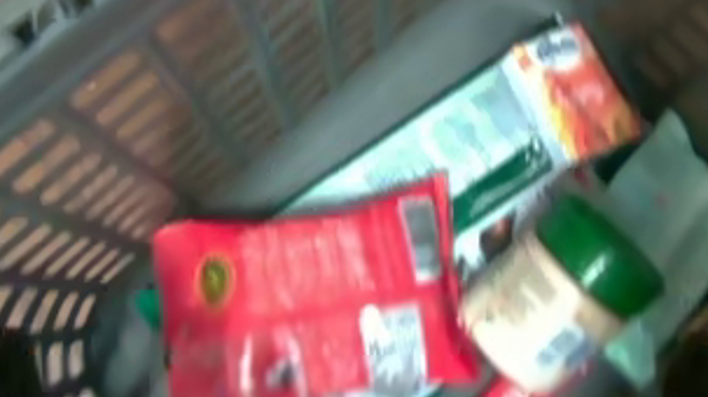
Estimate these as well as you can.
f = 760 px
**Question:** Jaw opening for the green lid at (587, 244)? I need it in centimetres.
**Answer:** approx. 3.1 centimetres

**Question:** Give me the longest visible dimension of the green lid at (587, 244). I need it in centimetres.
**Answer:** approx. 6.4 centimetres

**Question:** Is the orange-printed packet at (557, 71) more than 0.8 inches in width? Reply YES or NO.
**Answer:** YES

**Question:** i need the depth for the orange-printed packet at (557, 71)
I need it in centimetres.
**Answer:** approx. 43.3 centimetres

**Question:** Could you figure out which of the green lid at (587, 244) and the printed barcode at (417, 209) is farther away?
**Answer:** the printed barcode

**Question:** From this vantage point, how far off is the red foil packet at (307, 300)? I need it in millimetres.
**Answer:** approx. 394 millimetres

